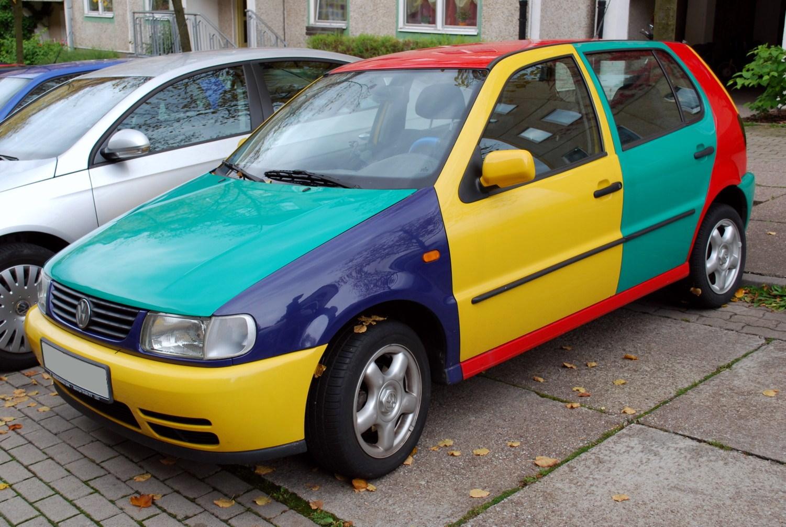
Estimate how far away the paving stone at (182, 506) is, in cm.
357.4
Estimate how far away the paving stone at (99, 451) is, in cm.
408.6
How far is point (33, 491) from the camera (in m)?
3.75
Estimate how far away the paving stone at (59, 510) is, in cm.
357.8
